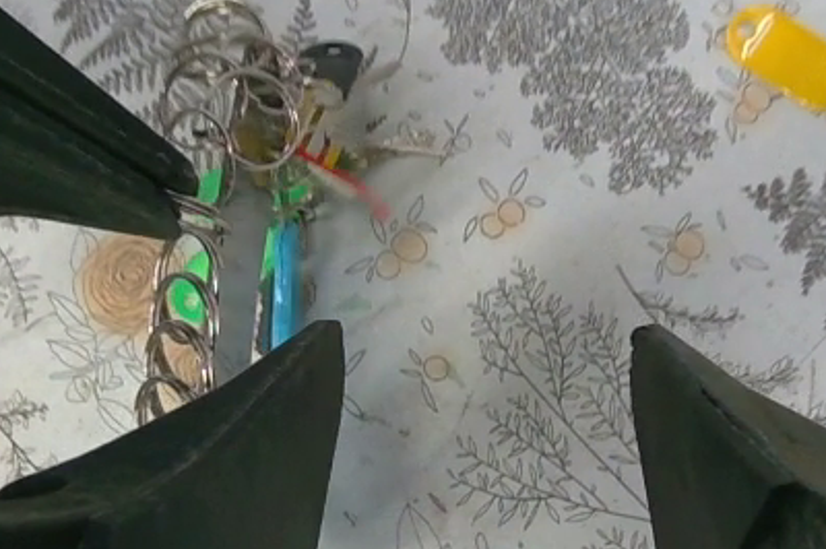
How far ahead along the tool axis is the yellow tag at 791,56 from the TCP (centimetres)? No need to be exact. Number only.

14

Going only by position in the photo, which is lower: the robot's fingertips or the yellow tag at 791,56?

the robot's fingertips

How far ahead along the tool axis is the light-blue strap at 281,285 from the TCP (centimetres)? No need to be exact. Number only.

8

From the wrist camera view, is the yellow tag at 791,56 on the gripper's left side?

no

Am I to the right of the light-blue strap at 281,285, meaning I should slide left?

yes

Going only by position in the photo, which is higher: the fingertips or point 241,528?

the fingertips

